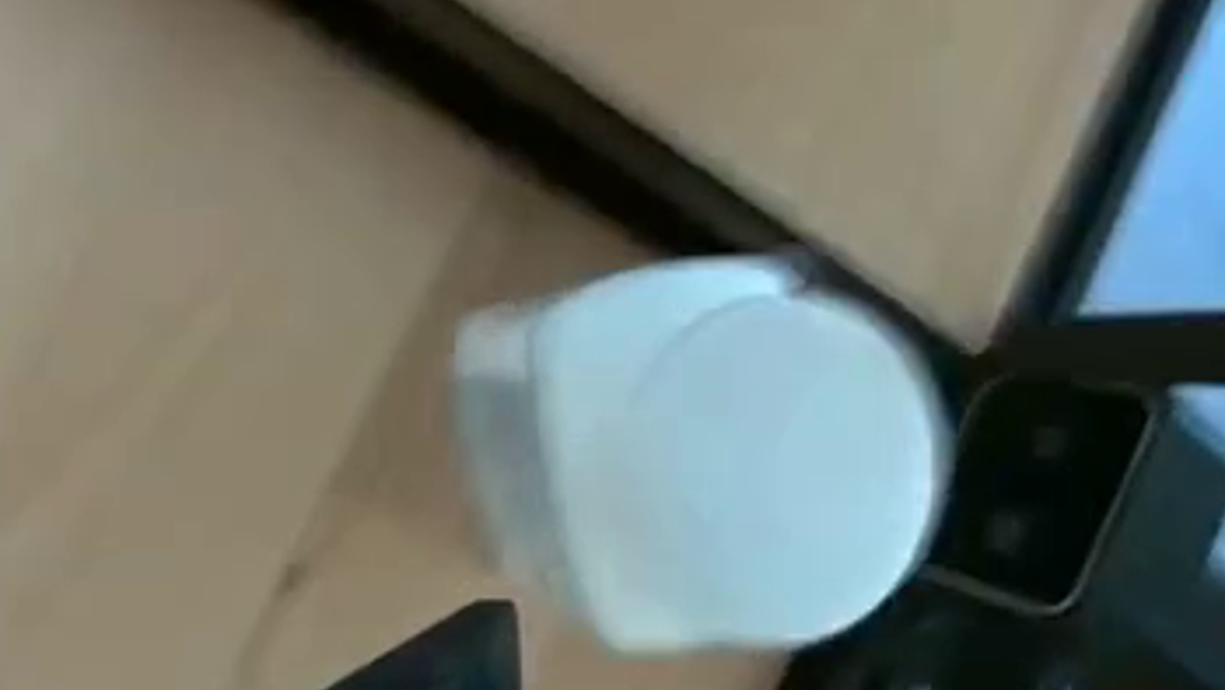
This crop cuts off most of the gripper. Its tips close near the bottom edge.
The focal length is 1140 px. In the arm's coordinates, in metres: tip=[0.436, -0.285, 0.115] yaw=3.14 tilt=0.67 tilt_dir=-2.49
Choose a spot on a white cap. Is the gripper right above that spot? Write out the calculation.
White cap: pixel (715, 453)
Where the gripper would land: (631, 629)
Gap right in the image ≈ 0.006 m
Gap up in the image ≈ 0.021 m
Image right, in the arm's axes = (cos(yaw), sin(yaw)) = (cos(3.14), sin(3.14)) = (-1.000, 0.002)
Image up, in the arm's axes = (-sin(yaw), cos(yaw)) = (-0.002, -1.000)
Move = gap right × image right + gap up × image up = 0.006 × (-1.000, 0.002) + 0.021 × (-0.002, -1.000) = (-0.006, -0.021) m
Goal = tip + move = (0.436, -0.285) + (-0.006, -0.021) = (0.430, -0.306) m
Length of the move = √((-0.006)² + (-0.021)²) = 0.022 m
Lined up (within 0.02 m)? 0.022 ≥ 0.02, so no
